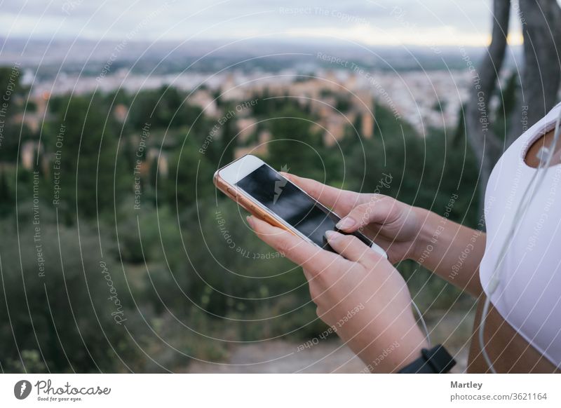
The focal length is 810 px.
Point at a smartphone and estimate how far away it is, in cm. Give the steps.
Location: (280, 202)
Endpoints: (221, 168), (386, 256)
Span in the image = sqrt((386 - 221)^2 + (256 - 168)^2) = 187 px
Actual span ≈ 12.5 cm
Distance from the camera = focal length * actual span / span in the image = 810 * 12.5 / 187 = 54.1 cm
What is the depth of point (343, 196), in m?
0.580
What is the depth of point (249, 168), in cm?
55.3
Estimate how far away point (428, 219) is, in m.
0.566
